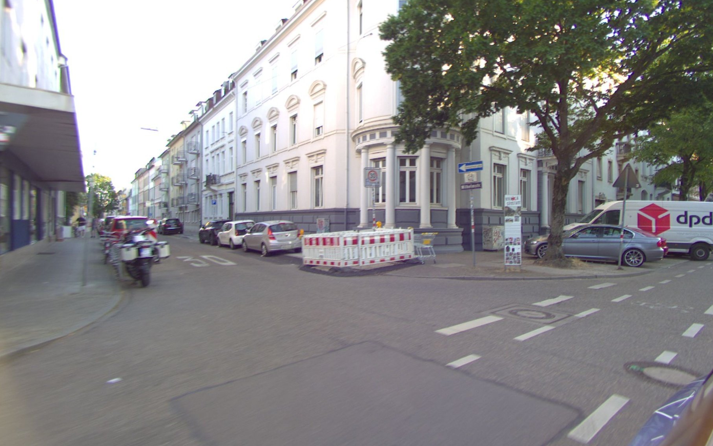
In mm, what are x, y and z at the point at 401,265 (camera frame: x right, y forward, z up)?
(1426, 12476, -1317)

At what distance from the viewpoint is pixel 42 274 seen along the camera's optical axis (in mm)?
10129

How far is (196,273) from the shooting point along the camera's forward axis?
11571 millimetres

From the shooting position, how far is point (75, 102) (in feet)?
22.1

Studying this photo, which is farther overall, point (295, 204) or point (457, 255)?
point (295, 204)

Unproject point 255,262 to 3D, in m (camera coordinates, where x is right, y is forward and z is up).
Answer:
(-3.80, 14.69, -1.42)

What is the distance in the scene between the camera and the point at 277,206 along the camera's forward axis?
83.9 feet

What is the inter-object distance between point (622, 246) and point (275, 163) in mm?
19039

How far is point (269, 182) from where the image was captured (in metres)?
26.3

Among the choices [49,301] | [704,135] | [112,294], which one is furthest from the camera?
[704,135]

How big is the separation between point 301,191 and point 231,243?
4.78m

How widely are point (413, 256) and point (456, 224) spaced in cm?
459

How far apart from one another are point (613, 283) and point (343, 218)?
467 inches

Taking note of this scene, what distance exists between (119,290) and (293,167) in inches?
603

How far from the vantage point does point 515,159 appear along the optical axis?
810 inches

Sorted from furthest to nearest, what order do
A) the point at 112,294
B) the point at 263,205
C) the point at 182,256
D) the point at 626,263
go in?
the point at 263,205 → the point at 182,256 → the point at 626,263 → the point at 112,294

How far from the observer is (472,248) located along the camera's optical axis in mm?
18240

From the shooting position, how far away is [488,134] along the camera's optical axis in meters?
18.8

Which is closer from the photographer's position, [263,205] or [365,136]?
[365,136]

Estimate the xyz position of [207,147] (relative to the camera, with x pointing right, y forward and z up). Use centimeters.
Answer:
(-1558, 4049, 757)

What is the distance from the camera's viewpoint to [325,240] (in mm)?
12627

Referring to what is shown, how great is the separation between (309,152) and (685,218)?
1788cm

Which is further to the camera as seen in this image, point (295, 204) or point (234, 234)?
point (295, 204)
